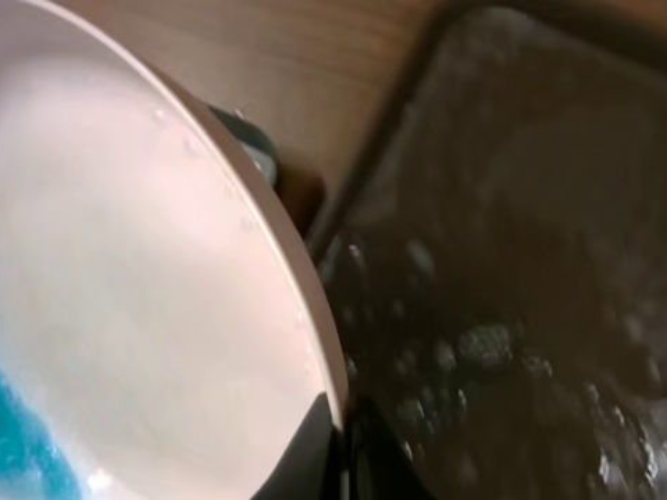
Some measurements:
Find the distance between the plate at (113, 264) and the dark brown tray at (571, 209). 0.240 m
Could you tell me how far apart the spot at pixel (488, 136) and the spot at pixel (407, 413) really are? 0.171 m
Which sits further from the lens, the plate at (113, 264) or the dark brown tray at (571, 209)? the dark brown tray
